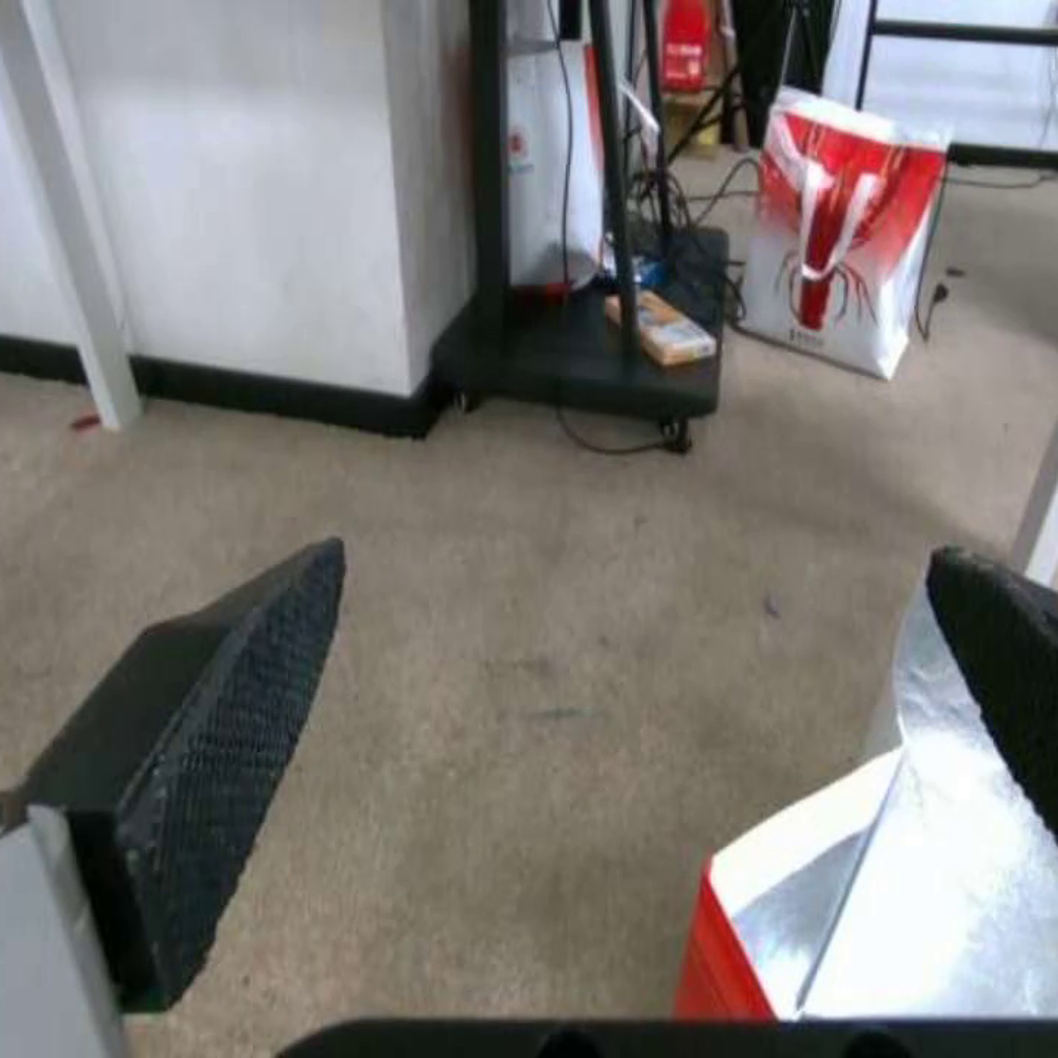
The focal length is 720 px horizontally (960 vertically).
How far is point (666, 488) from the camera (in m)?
0.958
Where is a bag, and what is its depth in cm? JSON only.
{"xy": [851, 181], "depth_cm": 113.5}
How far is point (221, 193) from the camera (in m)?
0.932
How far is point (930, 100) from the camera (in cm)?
250.5
